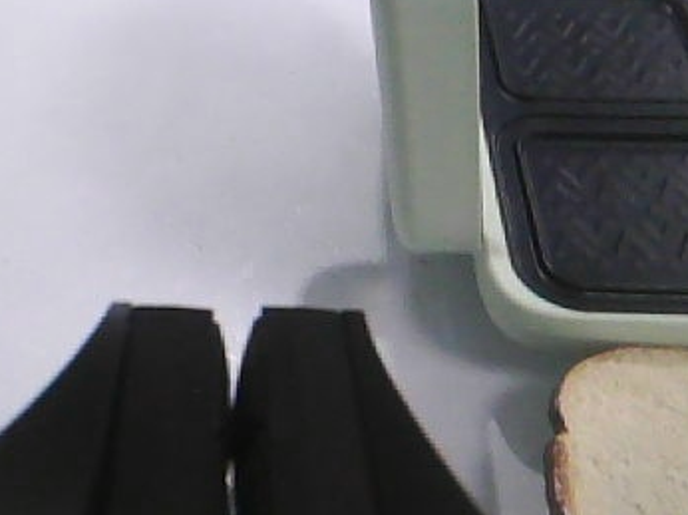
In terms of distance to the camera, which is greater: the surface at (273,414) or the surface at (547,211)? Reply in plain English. The surface at (547,211), I'd say.
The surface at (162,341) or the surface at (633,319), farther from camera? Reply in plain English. The surface at (633,319) is the farther one.
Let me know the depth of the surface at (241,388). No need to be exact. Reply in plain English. 11 centimeters or so.
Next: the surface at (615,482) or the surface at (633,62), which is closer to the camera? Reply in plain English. I'd say the surface at (615,482).
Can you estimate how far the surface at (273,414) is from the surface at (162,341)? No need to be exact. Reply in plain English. Roughly 2 centimeters in a straight line.
